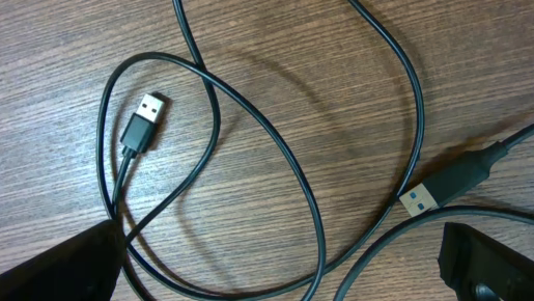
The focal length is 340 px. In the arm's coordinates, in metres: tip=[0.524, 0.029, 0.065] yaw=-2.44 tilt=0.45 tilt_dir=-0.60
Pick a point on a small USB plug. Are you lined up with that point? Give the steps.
Small USB plug: at (139, 133)
Going straight down, the gripper lands at: (303, 194)
Error right in the picture ≈ -0.088 m
Error up in the picture ≈ 0.025 m
Picture right, in the arm's axes = (cos(yaw), sin(yaw)) = (cos(-2.44), sin(-2.44)) = (-0.764, -0.645)
Picture up, in the arm's axes = (-sin(yaw), cos(yaw)) = (0.645, -0.764)
Move = error right × picture right + error up × picture up = -0.088 × (-0.764, -0.645) + 0.025 × (0.645, -0.764) = (0.083, 0.038) m
Target = tip + move = (0.524, 0.029) + (0.083, 0.038) = (0.607, 0.067) m
Distance to move = √(0.083² + 0.038²) = 0.091 m
Lined up (within 0.02 m)? 0.091 ≥ 0.02, so no
